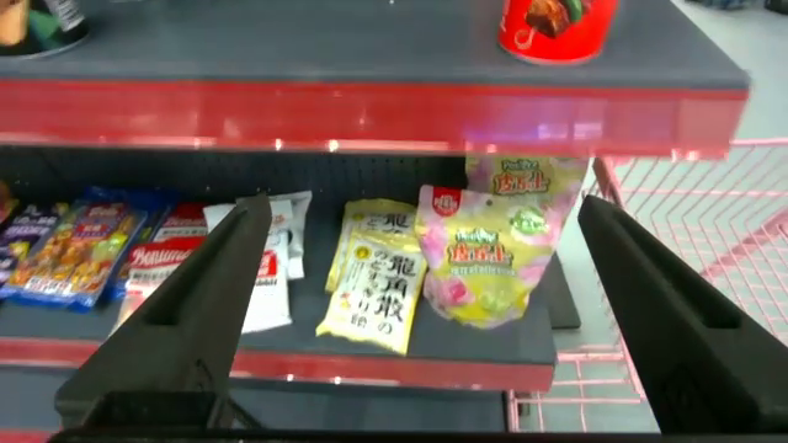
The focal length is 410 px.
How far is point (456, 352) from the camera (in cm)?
55.7
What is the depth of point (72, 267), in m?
0.630
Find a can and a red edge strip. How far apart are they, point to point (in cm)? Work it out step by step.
Can: pixel (554, 30), depth ≈ 23.3 cm
Red edge strip: pixel (346, 117), depth ≈ 25.1 cm
Offset across the image ≈ 13.1 cm
Depth offset = 25.1 - 23.3 = 1.8 cm
Straight-line distance = sqrt(offset across the image^2 + depth offset^2) = sqrt(13.1^2 + 1.8^2) = 13.2 cm
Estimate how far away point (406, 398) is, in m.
0.884
